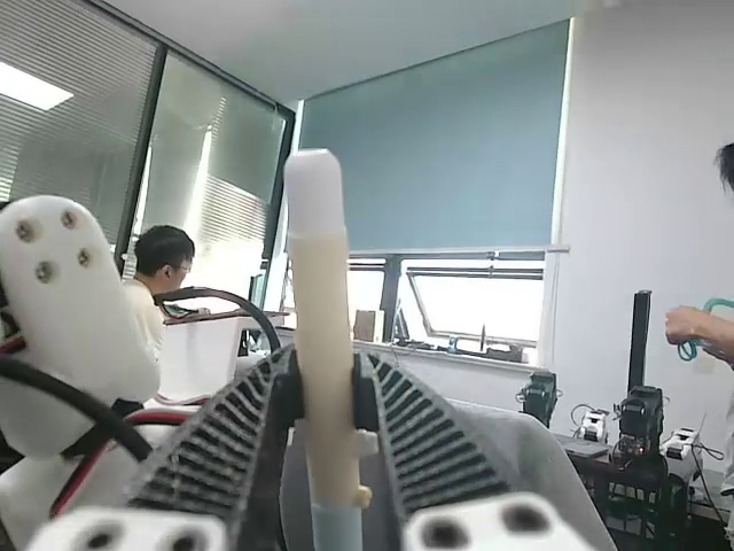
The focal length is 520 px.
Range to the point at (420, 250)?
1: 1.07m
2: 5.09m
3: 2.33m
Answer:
3: 2.33m
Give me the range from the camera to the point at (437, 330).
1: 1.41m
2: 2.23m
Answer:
2: 2.23m
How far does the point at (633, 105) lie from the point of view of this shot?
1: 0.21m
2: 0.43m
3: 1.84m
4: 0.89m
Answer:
3: 1.84m
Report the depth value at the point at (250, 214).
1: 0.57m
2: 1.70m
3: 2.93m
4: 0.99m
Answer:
3: 2.93m
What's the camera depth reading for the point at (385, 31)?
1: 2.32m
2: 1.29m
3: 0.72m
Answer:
1: 2.32m
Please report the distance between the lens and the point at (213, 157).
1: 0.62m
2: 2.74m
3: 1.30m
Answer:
2: 2.74m
